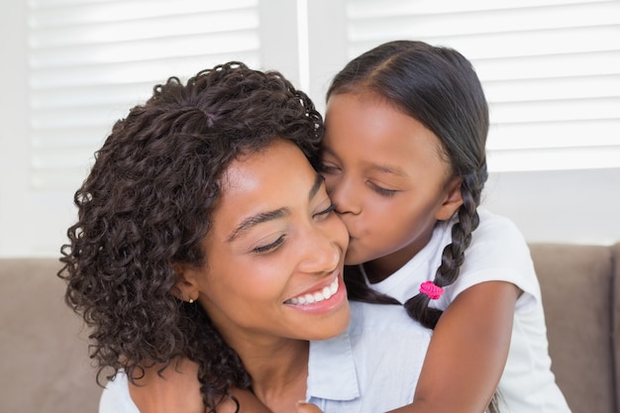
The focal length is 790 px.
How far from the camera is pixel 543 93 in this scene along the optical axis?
2434 mm

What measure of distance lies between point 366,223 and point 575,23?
49.8 inches

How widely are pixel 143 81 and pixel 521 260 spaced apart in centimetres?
163

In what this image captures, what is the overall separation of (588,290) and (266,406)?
984mm

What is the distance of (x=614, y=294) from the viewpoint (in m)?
2.02

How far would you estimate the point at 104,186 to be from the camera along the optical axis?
134 cm

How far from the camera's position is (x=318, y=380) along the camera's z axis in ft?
4.77

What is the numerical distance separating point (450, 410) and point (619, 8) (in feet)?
5.00

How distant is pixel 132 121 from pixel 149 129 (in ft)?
0.22

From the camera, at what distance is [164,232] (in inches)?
51.8

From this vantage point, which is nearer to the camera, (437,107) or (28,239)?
(437,107)

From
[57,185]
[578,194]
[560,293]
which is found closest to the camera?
[560,293]

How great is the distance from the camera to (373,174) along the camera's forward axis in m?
1.49

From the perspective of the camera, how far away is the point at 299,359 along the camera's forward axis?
5.03ft

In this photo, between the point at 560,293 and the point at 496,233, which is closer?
the point at 496,233

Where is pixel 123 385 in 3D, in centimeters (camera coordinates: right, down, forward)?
(-36, 35, 153)

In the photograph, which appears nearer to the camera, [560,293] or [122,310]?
[122,310]

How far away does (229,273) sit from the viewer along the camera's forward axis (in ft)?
4.34

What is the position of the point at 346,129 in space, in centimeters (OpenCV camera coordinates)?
(7, -15, 151)

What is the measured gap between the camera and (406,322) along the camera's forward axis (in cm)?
143

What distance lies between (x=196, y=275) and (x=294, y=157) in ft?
0.91

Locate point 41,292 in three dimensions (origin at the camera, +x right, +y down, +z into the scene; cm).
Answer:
(-77, 25, 226)

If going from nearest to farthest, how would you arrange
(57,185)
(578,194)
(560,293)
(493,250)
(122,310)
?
(122,310)
(493,250)
(560,293)
(578,194)
(57,185)
